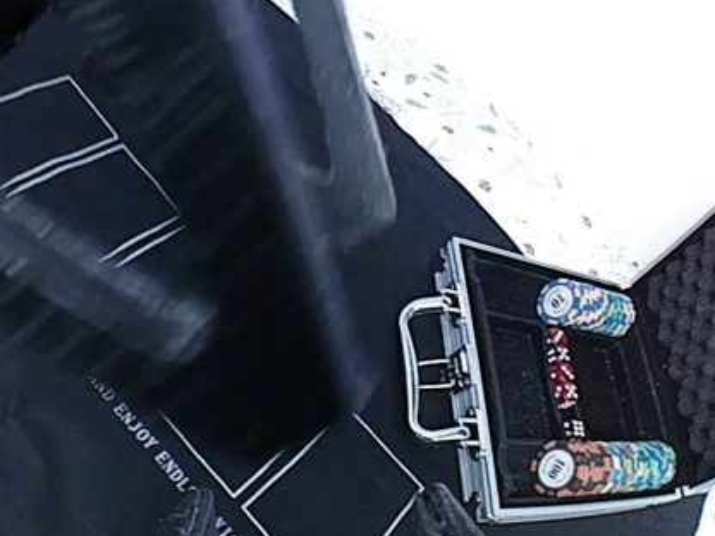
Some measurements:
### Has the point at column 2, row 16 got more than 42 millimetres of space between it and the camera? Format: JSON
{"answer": true}

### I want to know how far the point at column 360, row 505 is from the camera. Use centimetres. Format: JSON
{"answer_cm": 31.9}

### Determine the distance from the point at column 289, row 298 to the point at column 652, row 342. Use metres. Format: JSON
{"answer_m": 0.508}

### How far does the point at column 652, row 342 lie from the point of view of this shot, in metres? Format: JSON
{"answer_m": 0.474}

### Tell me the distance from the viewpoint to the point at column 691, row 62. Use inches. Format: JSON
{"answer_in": 19.5}

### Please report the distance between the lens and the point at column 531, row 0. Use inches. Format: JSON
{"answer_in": 22.1}

